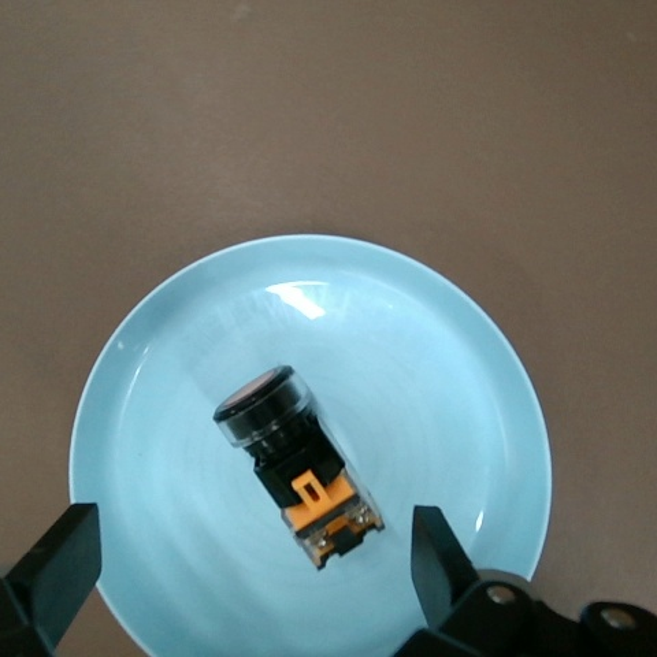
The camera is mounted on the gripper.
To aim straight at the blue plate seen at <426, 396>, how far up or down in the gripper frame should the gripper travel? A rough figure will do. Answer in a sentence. In the wrist view, the vertical jog that puts the tool tip in line with the blue plate seen at <426, 396> is 3 centimetres up.
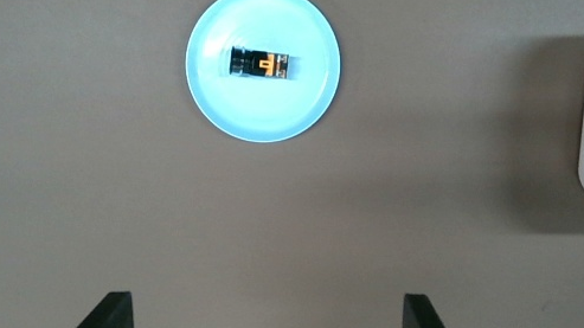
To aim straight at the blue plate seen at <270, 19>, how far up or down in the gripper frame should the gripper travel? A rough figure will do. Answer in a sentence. In the wrist view, the vertical jog that puts the tool tip in line with the blue plate seen at <270, 19> is 18 centimetres up.
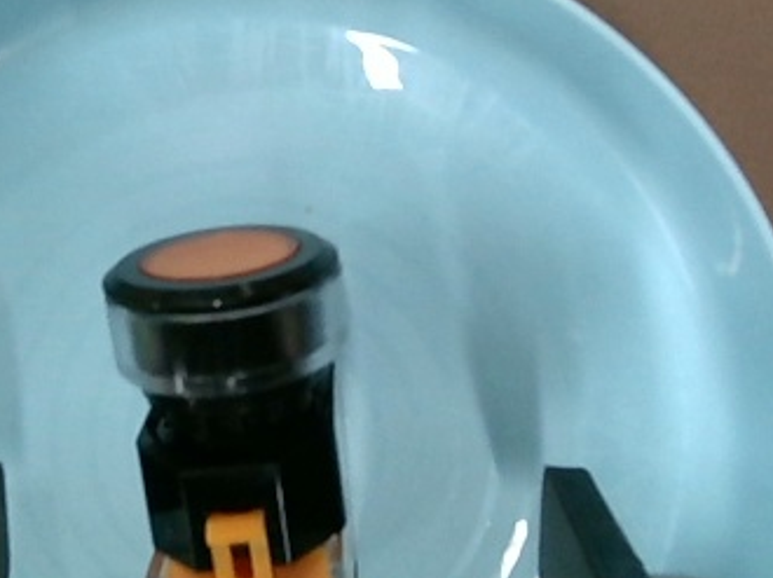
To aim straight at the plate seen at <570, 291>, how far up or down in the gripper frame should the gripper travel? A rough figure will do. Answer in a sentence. In the wrist view, the vertical jog that puts the tool tip in line with the plate seen at <570, 291> is 4 centimetres up.
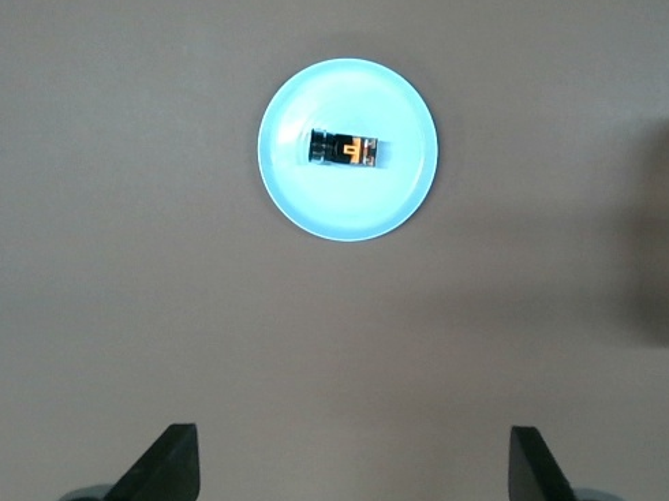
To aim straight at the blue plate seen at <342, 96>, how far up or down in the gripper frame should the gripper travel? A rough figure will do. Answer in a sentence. In the wrist view, the vertical jog that puts the tool tip in line with the blue plate seen at <342, 96> is 19 centimetres up.
